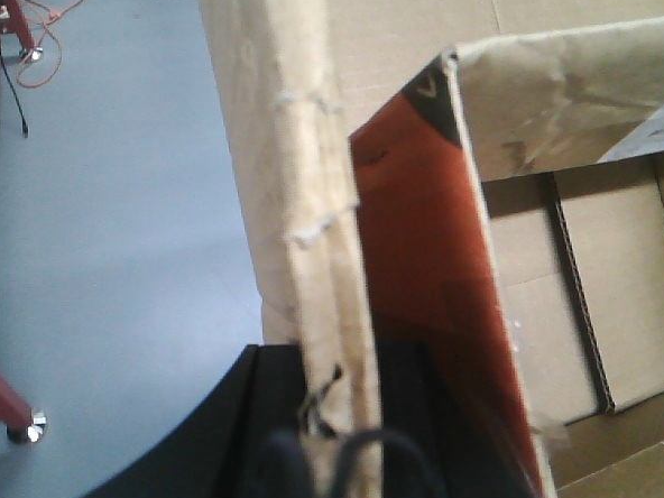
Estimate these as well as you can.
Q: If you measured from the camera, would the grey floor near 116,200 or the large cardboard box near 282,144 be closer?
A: the large cardboard box
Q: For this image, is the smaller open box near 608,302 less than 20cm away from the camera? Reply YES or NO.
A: NO
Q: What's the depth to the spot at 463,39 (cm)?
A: about 29.4cm
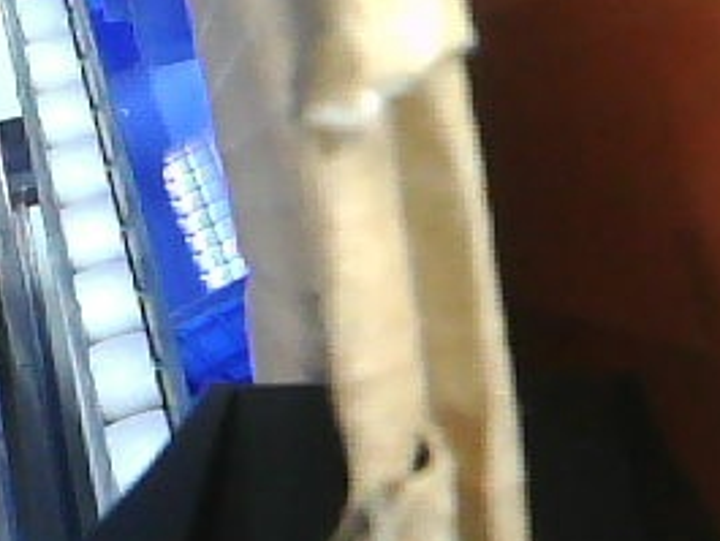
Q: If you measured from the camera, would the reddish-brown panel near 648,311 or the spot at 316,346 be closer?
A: the spot at 316,346
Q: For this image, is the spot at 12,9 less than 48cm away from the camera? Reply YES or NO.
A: NO
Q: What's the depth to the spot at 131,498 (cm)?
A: about 9.4cm
